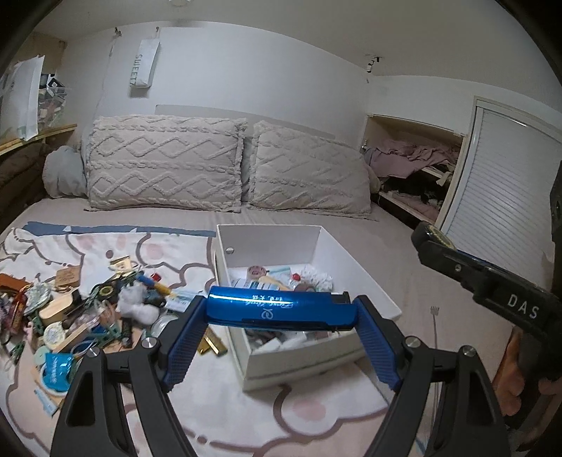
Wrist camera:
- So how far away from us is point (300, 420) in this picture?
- Roughly 22.2 centimetres
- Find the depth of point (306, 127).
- Roughly 124.9 centimetres
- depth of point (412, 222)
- Roughly 109.1 centimetres
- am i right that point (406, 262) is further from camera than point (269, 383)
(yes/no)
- Yes
